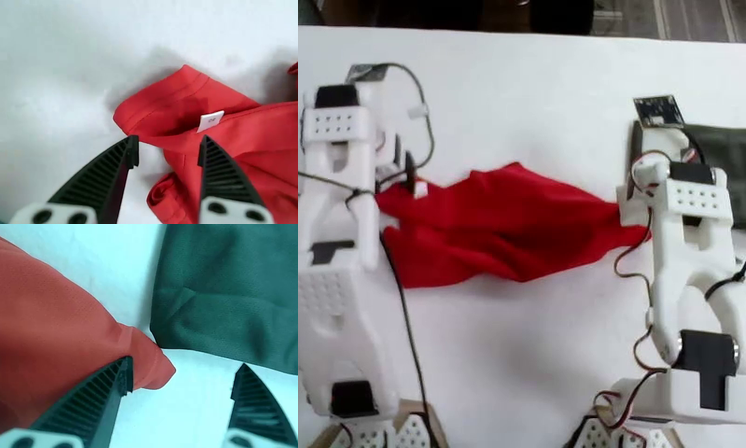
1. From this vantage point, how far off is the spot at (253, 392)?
Approximately 10.0 centimetres
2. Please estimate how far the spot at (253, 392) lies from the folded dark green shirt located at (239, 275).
Approximately 7.4 centimetres
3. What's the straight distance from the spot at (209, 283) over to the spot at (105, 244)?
Approximately 7.3 centimetres
